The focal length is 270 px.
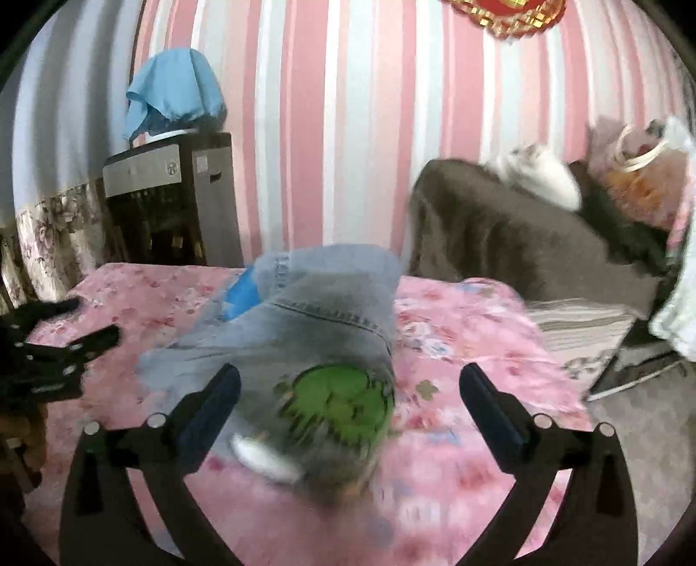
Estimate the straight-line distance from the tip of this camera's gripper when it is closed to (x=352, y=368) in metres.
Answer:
0.08

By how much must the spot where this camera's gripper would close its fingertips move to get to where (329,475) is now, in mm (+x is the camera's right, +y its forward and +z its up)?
(-13, 8, -82)

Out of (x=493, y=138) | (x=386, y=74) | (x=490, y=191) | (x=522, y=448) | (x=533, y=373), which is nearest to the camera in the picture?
(x=522, y=448)

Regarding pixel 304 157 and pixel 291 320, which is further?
pixel 304 157

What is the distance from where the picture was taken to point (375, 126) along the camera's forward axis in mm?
742

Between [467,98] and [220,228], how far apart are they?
0.93 m

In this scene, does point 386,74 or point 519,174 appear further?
point 386,74

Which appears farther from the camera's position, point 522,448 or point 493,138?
point 493,138

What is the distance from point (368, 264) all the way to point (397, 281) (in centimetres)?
4.0

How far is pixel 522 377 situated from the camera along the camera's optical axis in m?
0.27

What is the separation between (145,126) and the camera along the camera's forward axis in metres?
0.56

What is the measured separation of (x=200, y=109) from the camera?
0.55 meters

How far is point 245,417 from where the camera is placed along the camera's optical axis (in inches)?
5.99

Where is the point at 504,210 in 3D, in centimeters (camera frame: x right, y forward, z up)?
(29.3, 42.8, 14.2)

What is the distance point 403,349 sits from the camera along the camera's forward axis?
326mm

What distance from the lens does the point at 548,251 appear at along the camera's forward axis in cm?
40.2

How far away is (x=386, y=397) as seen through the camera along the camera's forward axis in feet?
0.62

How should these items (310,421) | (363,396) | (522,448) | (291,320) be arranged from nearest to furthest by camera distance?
(522,448), (310,421), (363,396), (291,320)

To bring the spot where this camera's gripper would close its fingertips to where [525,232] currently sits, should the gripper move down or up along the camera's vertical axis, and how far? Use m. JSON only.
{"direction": "up", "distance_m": 0.134}

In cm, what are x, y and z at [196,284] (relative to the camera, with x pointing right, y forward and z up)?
(-28.9, 45.3, 0.4)

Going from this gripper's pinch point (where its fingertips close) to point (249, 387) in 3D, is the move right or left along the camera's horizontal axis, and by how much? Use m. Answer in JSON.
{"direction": "left", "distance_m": 0.070}

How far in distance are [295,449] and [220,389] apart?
3.34 inches

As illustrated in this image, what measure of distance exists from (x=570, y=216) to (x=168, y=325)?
33.52 inches

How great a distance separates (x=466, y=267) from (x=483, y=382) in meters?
0.45

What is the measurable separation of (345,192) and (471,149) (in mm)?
462

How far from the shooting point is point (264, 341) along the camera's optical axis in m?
0.22

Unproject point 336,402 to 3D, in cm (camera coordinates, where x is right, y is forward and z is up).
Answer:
(-0.8, 17.3, -8.0)
